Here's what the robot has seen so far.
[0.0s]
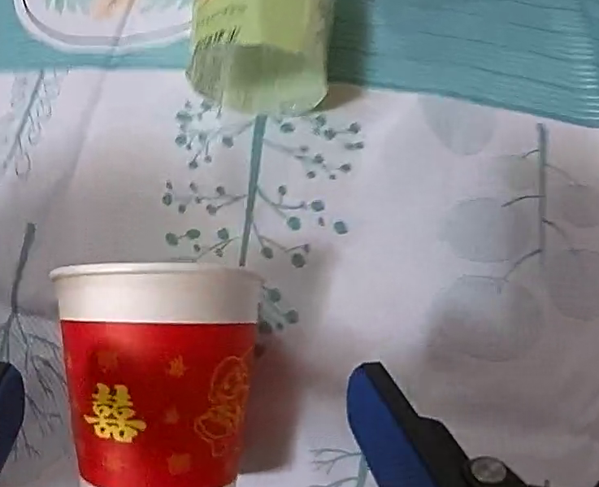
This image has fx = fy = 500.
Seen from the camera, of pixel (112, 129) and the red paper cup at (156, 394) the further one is pixel (112, 129).
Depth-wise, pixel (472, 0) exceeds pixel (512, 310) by 38 mm.
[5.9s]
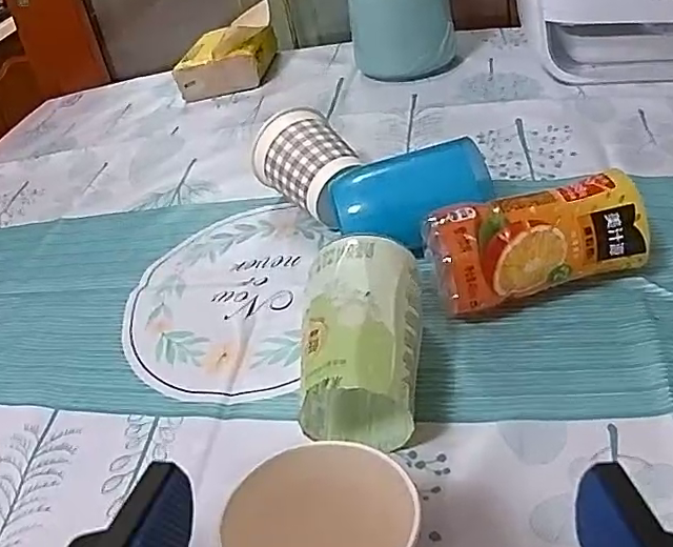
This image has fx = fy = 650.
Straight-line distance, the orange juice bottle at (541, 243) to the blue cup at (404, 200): 98 mm.
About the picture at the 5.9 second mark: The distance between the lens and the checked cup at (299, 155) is 462 mm.
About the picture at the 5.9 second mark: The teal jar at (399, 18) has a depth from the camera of 626 mm.
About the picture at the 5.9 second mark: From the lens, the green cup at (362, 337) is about 302 mm away.
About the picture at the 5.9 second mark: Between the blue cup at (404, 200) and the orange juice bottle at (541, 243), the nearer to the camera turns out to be the orange juice bottle.
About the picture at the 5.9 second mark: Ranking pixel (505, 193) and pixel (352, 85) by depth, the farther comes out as pixel (352, 85).
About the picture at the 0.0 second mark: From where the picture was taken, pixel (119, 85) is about 225 mm away.
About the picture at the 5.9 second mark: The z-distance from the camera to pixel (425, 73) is 665 mm.
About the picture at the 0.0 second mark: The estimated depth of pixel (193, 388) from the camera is 130 mm.
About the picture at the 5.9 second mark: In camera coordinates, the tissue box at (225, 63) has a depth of 722 mm.
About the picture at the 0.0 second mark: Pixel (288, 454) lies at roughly 176 mm from the camera.
